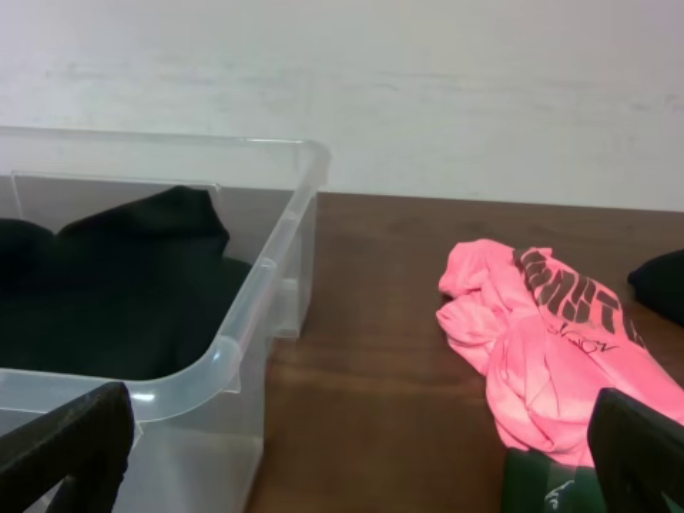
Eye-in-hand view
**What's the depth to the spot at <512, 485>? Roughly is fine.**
The depth is 10in.

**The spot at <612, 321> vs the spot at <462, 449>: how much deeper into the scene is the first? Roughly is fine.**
Approximately 2in.

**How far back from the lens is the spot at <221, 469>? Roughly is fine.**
That's 8in.

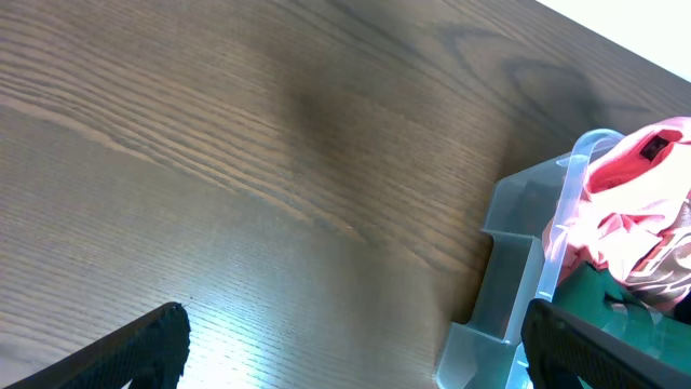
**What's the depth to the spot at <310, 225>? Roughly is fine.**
The depth is 14in.

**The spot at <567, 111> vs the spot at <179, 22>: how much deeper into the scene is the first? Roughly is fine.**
Approximately 3in.

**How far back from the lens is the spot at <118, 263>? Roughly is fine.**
That's 13in.

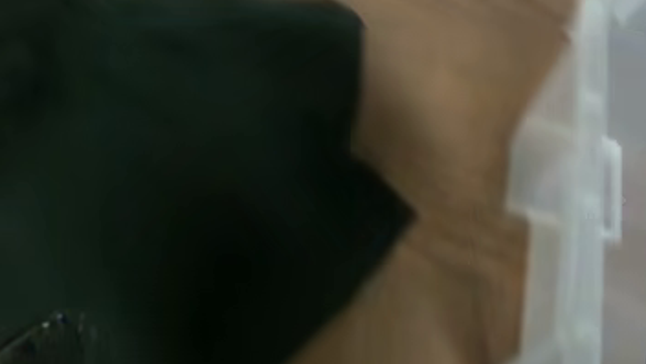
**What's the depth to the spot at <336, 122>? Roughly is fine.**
The depth is 12in.

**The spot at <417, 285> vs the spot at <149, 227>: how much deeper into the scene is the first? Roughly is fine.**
Approximately 4in.

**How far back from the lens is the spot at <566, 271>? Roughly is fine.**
That's 9in.

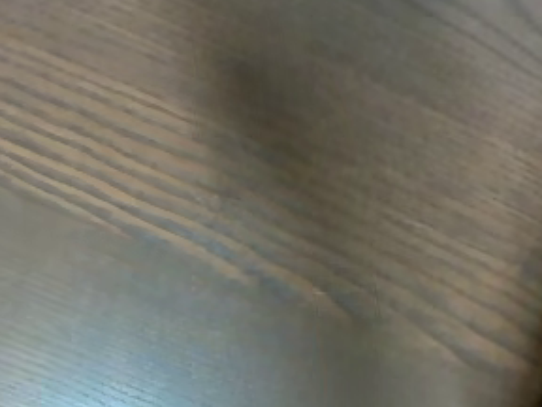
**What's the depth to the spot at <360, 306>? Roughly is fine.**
The depth is 14in.

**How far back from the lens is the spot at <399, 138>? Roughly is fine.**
That's 15in.

